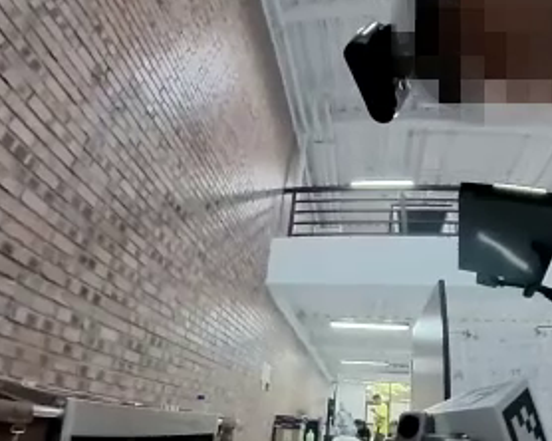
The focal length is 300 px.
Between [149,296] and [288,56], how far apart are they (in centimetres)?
353.9

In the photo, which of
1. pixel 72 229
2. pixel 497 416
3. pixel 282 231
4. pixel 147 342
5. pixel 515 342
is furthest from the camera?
pixel 282 231

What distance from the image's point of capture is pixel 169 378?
1.50 meters

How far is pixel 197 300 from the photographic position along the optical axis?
189.0 centimetres

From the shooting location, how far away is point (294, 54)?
4.11 m

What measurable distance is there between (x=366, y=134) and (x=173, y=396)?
4755 millimetres

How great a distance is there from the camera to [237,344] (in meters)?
2.42

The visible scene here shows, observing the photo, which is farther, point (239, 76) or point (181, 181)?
point (239, 76)

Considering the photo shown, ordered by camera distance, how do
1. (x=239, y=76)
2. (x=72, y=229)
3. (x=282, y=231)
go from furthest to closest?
(x=282, y=231) > (x=239, y=76) > (x=72, y=229)

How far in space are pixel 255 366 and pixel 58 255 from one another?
2.31m

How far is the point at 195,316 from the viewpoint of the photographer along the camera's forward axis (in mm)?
1854

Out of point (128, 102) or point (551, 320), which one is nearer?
point (128, 102)

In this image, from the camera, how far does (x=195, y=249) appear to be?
1.93m

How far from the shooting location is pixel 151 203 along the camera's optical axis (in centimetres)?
156.6

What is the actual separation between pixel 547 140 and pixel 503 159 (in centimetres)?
84.3

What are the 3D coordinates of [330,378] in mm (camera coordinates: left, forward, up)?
(-1052, 5149, -3012)

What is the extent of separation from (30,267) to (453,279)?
315.7 cm

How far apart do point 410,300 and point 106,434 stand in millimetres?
3233

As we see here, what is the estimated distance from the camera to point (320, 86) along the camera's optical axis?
4.44m

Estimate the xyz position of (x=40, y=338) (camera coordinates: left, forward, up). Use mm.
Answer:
(841, 858, -362)

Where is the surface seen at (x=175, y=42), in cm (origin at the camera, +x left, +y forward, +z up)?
(61.1, 180.2, 111.8)

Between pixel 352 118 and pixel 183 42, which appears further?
pixel 352 118

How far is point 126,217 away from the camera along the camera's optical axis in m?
1.37
